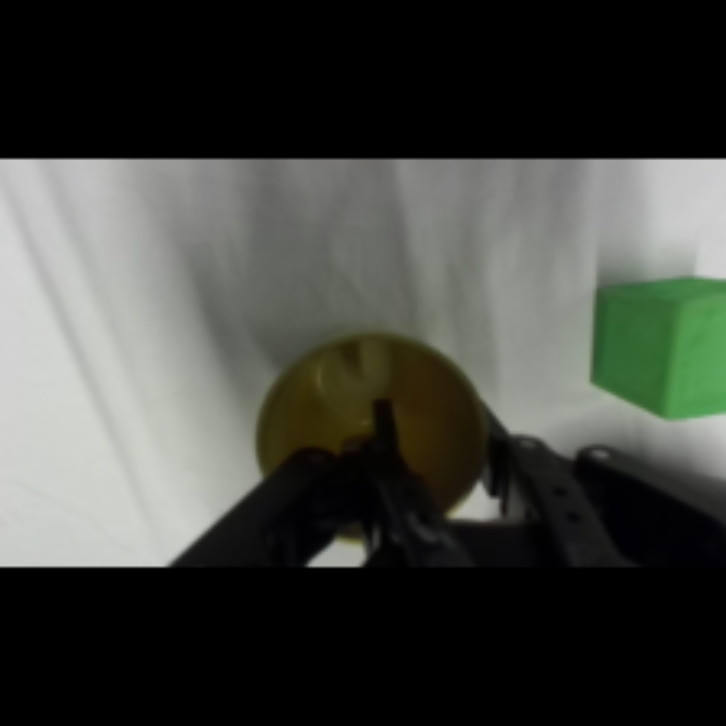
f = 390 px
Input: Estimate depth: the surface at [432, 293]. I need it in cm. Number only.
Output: 20.1
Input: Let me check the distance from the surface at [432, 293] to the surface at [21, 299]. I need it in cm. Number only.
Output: 19.7
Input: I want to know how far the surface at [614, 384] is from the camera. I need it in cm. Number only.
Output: 20.5
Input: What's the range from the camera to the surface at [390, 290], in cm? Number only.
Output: 19.9
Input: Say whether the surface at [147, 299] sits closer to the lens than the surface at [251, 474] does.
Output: Yep.
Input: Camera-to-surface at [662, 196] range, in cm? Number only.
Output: 19.8
